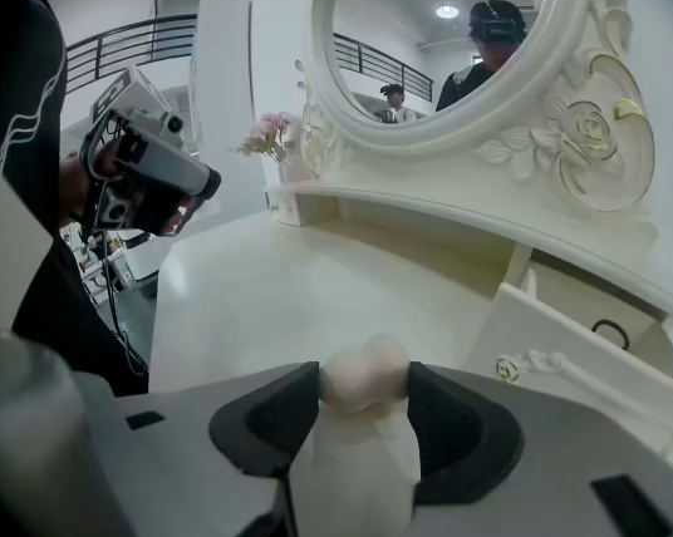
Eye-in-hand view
### Tell me the distance between the makeup sponge near x=367, y=373 and the spot at pixel x=514, y=152. I need it in centimeters. Digits only.
27.9

### The makeup sponge near x=367, y=373 vs the spot at pixel x=322, y=271: is the first one nearer the camera? Return a boolean.
True

### For this image, determine the depth of the spot at pixel x=480, y=256. I need it in centimeters. Digits only.
22.6

